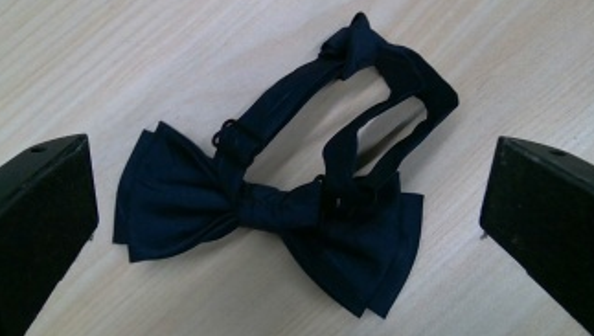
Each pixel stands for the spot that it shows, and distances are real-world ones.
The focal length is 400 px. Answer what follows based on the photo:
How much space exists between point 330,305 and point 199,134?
0.09 metres

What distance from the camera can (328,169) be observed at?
14.3cm

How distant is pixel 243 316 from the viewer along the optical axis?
15.8cm

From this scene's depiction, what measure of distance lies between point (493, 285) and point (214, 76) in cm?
13.9

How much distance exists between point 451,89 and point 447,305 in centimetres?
8.2

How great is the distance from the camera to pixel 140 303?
0.16m

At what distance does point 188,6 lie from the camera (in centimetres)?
17.3

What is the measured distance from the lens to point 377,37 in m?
0.15

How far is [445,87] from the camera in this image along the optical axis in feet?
0.51

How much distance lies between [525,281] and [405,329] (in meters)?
0.05

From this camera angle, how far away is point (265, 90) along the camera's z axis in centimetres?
15.6

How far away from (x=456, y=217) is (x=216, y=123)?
0.10 meters

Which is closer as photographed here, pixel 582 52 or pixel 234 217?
pixel 234 217

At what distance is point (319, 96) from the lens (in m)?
0.17

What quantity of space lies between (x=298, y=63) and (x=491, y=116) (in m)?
0.08

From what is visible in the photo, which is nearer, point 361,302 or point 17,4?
point 361,302

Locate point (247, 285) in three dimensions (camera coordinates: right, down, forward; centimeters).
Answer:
(-2.0, 4.7, 16.0)

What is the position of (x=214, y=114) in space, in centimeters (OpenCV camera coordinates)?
(-3.6, -2.3, 16.8)

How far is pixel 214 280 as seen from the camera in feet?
0.53

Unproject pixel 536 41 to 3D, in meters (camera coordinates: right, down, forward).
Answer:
(0.098, -0.053, 0.171)
